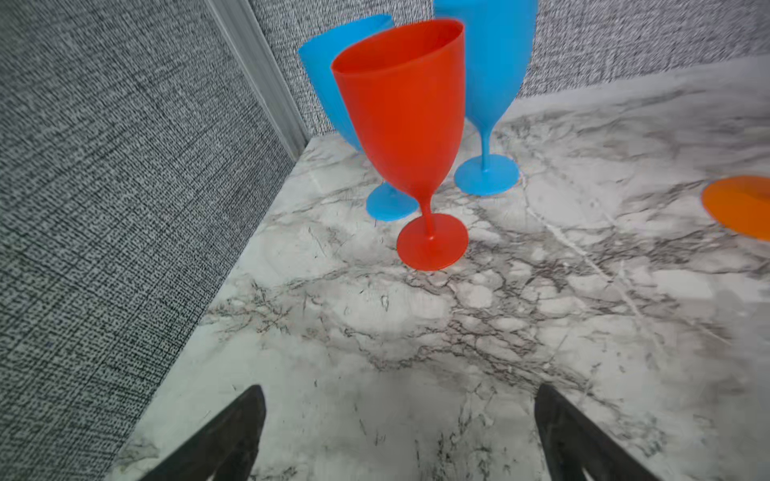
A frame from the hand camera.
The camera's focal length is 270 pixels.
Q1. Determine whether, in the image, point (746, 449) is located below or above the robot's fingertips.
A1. below

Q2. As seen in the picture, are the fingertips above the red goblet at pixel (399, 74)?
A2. no

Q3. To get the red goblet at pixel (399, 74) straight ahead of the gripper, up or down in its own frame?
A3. up

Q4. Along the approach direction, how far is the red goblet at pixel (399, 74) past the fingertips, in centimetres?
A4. 9.9

